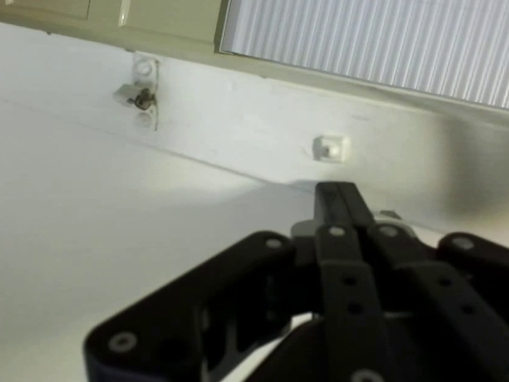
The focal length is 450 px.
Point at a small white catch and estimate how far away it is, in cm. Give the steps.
Pixel: (331, 148)
Opposite edges: (312, 149), (348, 149)
Span in the image = 348 − 312 = 36 px
Actual span ≈ 1.3 cm
Distance = focal length × actual span ÷ span in the image = 450 × 1.3 ÷ 36 = 16.2 cm
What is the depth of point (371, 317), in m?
0.086
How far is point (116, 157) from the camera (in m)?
0.203
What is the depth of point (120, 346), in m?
0.085
